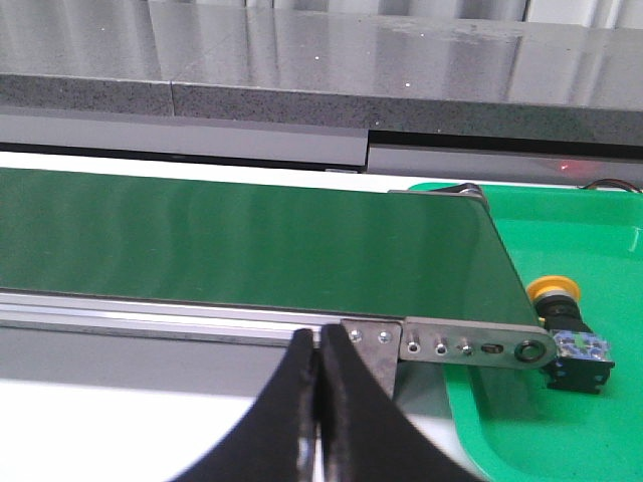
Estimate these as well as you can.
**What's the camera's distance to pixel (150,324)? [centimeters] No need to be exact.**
28

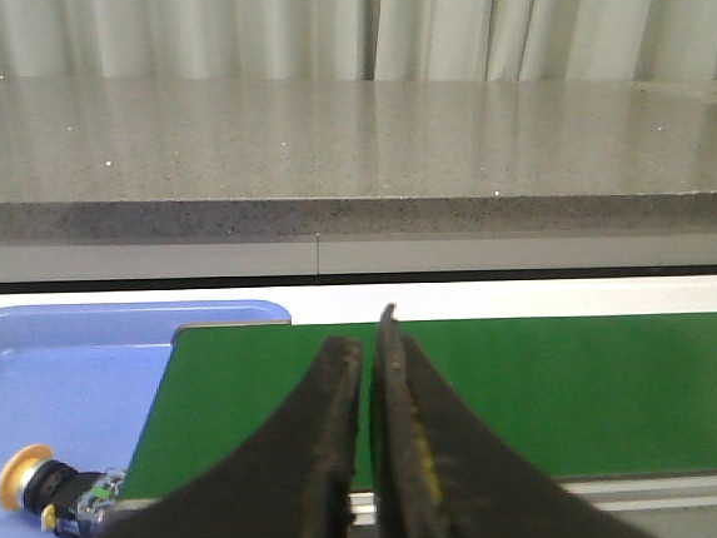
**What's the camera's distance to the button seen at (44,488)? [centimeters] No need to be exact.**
36

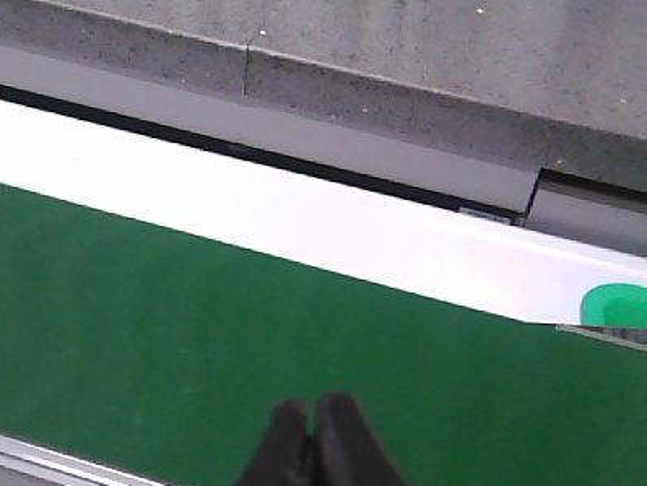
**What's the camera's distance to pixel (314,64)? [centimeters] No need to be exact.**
55

